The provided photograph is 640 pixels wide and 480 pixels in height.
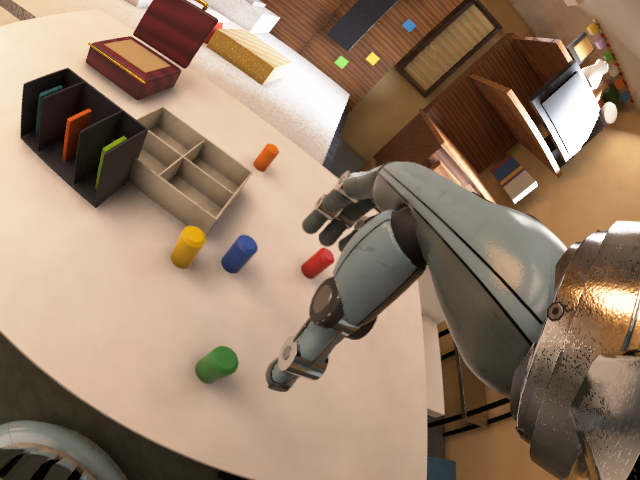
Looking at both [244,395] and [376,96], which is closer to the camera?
[244,395]

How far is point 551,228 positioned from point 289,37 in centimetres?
287.2

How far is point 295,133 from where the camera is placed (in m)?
1.272

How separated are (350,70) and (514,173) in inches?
71.39

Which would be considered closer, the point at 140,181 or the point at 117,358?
the point at 117,358

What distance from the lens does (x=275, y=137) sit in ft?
2.259

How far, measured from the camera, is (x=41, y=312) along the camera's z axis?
18.9cm

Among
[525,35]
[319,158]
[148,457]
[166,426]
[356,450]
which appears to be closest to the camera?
[166,426]

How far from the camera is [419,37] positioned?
2.236 meters

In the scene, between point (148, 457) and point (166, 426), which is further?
point (148, 457)

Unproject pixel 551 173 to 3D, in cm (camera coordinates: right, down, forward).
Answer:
(201.1, -57.8, 195.8)

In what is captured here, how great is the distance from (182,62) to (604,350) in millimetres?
701

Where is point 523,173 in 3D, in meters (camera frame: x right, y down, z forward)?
(1.707, -0.558, 2.017)

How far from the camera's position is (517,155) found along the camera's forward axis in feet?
8.102

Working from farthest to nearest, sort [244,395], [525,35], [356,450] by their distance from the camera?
[525,35] → [356,450] → [244,395]

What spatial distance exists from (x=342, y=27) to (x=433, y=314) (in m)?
2.488

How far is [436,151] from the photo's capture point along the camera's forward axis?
190.1cm

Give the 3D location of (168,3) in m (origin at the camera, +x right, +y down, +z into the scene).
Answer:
(-0.324, -0.506, 0.425)

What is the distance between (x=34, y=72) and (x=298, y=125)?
1.169m

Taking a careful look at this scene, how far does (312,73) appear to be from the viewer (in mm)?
2267

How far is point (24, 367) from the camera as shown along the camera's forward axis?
496mm

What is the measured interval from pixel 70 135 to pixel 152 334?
26.5 cm

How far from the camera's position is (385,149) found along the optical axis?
287.2 centimetres
